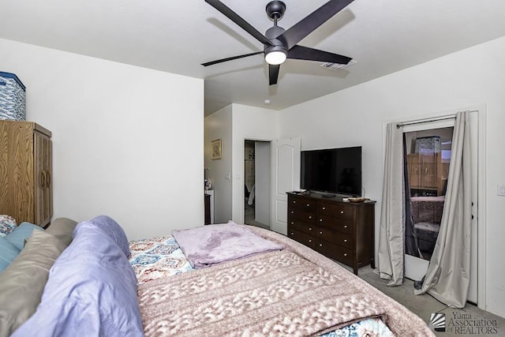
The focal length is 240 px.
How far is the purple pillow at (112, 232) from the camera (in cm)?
168.3
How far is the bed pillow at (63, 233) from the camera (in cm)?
153.5
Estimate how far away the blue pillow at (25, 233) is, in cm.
144.3
